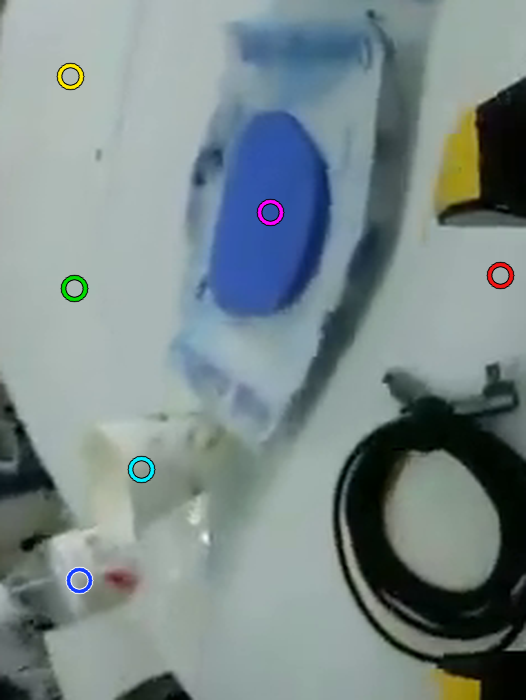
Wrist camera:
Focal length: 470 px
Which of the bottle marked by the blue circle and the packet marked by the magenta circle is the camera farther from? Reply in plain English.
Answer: I think the bottle.
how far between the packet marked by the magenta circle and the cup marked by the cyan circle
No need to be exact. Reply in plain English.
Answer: Straight line: 15 cm.
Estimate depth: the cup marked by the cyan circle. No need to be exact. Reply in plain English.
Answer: Roughly 24 cm.
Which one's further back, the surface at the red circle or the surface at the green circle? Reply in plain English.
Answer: Looks like the surface at the green circle.
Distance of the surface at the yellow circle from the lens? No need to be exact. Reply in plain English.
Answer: About 42 cm.
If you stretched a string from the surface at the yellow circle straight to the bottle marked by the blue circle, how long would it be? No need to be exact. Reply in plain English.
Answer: ~48 cm
